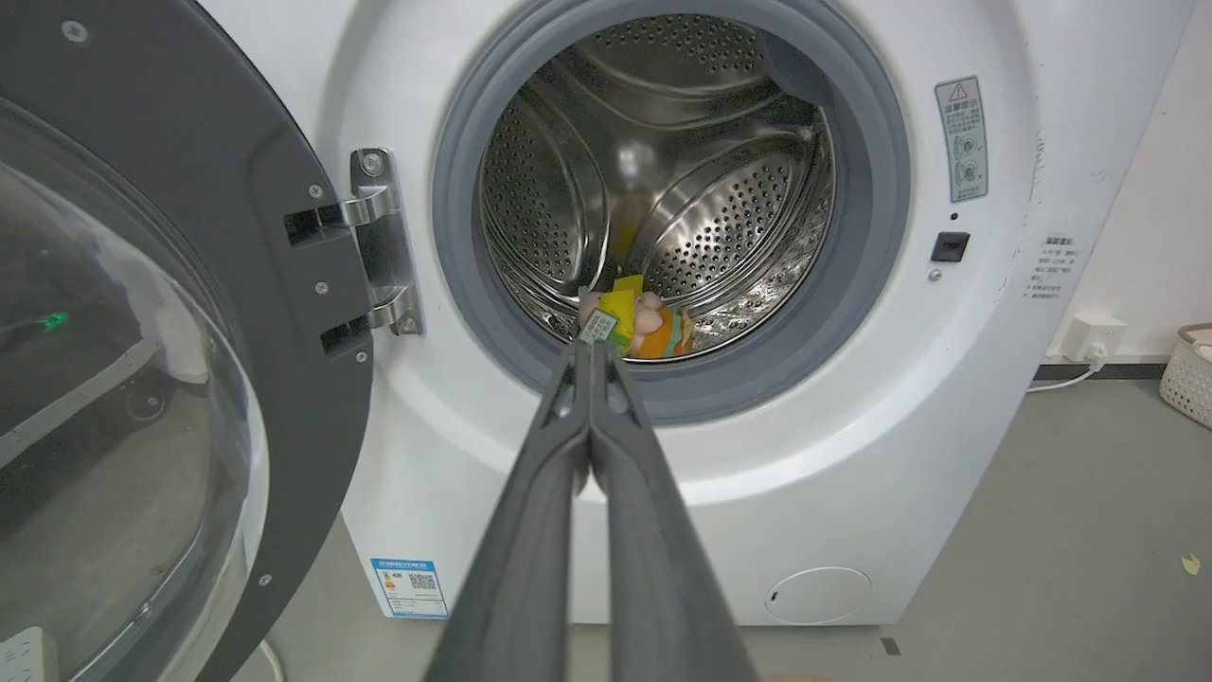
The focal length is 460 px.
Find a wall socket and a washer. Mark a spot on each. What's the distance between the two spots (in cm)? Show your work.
Wall socket: at (1096, 328), depth: about 90.3 cm
Washer: at (401, 167), depth: about 31.9 cm
Offset in the image plane: about 116.7 cm
Depth offset = 90.3 - 31.9 = 58.4 cm
Total distance = sqrt(offset in the image plane^2 + depth offset^2) = sqrt(116.7^2 + 58.4^2) = 130.5 cm
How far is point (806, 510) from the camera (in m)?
0.435
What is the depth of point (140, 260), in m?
0.208
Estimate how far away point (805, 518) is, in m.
0.440
